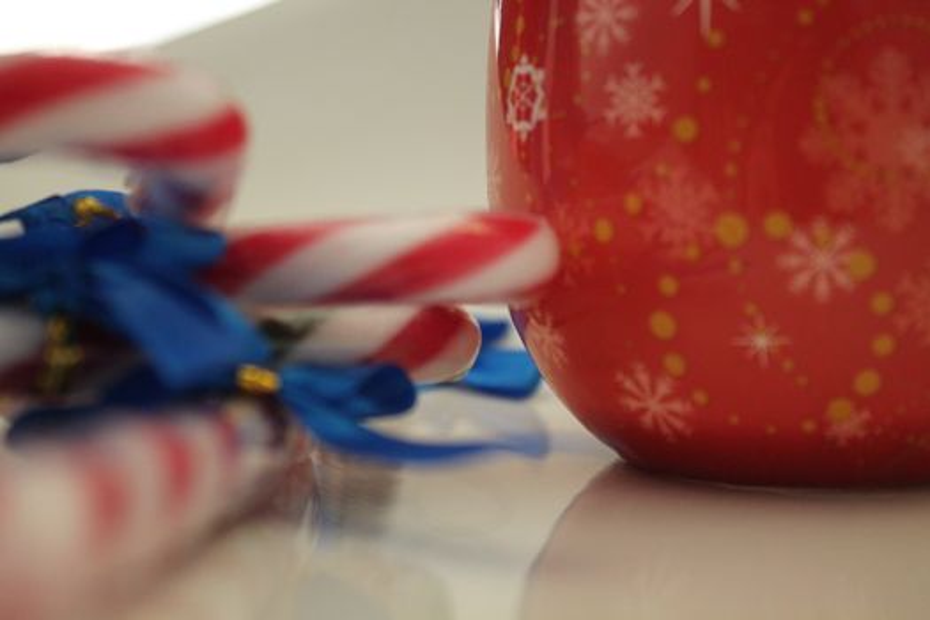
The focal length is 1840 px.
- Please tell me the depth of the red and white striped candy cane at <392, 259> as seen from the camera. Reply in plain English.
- The scene depth at the red and white striped candy cane at <392, 259> is 232 mm.
